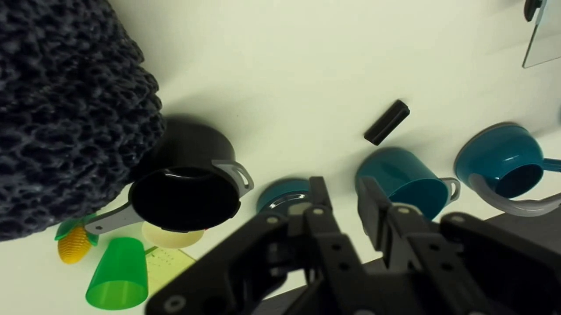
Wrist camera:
Which is nearer to the camera, would you say: the surface at (92, 270) or the surface at (297, 90)? Tell me briefly. -> The surface at (297, 90) is in front.
how far away is the surface at (517, 29) from the camera in this shot
Use centimetres. Tell me briefly. -> Estimated at 39.8 cm.
is the surface at (438, 70) further away than 56 cm from cam -> No
